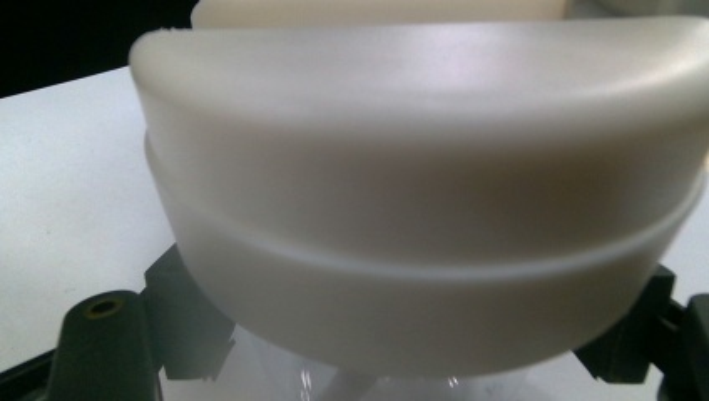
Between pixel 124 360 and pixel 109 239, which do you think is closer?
pixel 124 360

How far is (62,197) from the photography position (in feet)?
0.676

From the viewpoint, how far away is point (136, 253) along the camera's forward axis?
0.568 feet

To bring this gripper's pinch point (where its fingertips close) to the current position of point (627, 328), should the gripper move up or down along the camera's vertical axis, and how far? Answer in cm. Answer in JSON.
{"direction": "down", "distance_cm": 1.9}

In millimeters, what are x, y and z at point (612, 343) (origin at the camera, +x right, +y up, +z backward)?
(53, -29, -73)

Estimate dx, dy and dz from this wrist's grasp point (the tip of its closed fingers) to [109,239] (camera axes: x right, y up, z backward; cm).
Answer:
(-13.1, -1.3, -6.8)

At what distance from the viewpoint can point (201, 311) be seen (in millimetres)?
71

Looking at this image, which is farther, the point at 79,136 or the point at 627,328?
the point at 79,136

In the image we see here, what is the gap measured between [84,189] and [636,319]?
0.259 m

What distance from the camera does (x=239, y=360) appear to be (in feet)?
0.434

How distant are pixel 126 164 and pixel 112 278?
0.102 metres

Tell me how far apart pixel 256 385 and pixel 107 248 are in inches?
4.24

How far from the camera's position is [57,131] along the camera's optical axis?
26.9 centimetres

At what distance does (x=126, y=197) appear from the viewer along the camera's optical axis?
20.7 cm

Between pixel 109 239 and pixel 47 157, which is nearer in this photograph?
pixel 109 239

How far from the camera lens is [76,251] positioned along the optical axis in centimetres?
17.4

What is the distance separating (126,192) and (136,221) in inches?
1.17

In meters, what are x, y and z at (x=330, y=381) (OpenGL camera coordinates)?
(-0.008, -0.064, -0.127)

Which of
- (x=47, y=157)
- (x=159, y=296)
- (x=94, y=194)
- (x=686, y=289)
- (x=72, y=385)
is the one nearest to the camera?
(x=72, y=385)

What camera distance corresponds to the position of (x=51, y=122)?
0.280 meters

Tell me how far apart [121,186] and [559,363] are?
0.786 feet

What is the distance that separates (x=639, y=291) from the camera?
71 millimetres

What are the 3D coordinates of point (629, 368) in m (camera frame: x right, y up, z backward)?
(0.057, -0.035, -0.074)

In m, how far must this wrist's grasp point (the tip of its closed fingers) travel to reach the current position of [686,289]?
0.149

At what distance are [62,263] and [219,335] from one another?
0.143 m

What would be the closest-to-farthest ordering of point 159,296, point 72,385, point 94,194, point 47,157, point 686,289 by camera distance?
1. point 72,385
2. point 159,296
3. point 686,289
4. point 94,194
5. point 47,157

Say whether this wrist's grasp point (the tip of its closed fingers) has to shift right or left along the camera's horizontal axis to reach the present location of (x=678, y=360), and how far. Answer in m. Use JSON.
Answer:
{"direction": "right", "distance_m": 0.049}
